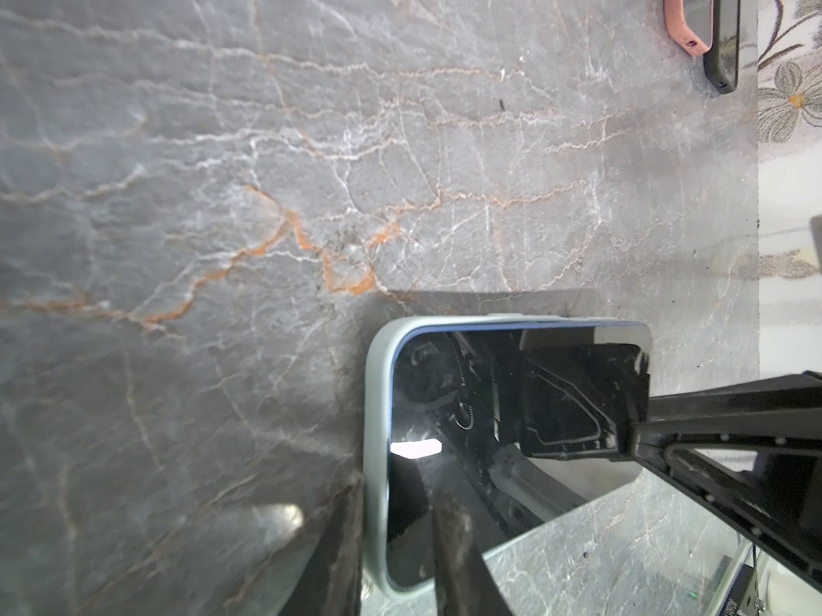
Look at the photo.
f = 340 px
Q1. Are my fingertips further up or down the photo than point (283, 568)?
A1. up

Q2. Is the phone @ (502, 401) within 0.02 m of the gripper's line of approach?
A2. no

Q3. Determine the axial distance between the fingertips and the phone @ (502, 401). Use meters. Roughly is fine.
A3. 0.03

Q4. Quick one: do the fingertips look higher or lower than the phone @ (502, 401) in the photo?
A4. lower

